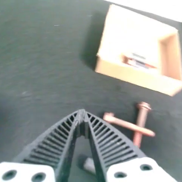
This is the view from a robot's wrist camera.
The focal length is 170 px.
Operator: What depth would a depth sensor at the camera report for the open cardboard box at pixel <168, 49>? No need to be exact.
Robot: Roughly 0.35 m
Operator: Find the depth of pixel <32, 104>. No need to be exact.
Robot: Roughly 0.25 m
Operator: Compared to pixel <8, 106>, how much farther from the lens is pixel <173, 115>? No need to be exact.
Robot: Roughly 0.05 m
